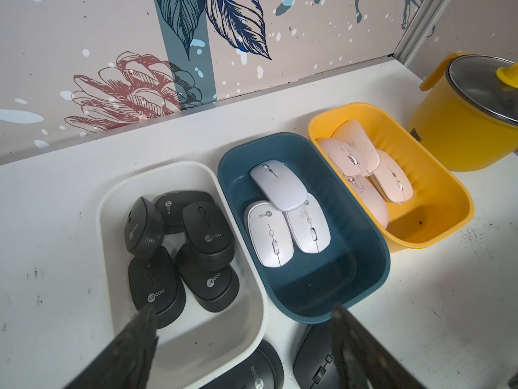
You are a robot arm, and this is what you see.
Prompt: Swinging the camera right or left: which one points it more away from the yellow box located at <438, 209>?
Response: left

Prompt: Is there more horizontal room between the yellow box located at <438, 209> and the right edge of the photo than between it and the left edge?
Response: no

